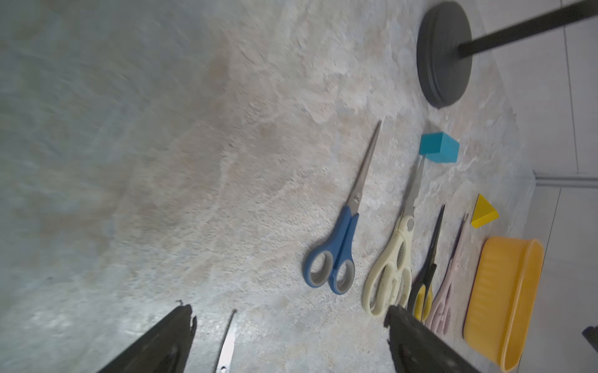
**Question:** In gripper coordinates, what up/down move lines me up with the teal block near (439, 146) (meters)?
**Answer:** The gripper's vertical error to the teal block near (439, 146), expressed in its own frame, is 0.024 m up.

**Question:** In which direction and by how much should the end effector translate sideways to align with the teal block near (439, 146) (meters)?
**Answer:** From here, 0.178 m to the right.

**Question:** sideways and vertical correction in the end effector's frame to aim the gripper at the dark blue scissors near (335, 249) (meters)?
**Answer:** It's 0.041 m to the right and 0.043 m down in the gripper's frame.

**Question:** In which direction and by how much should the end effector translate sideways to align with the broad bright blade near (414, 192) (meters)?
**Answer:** From here, 0.154 m to the right.

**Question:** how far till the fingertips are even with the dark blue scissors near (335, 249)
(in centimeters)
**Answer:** Roughly 9.1 cm ahead of the tips.

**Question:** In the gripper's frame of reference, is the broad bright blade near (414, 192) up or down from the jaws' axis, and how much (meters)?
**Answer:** In the gripper's own frame, the vertical correction needed to align with the broad bright blade near (414, 192) is 0.027 m down.

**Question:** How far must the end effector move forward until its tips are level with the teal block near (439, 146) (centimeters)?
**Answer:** 18.6 cm ahead.

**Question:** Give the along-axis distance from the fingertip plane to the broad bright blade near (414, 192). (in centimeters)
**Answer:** Still 17.3 cm.

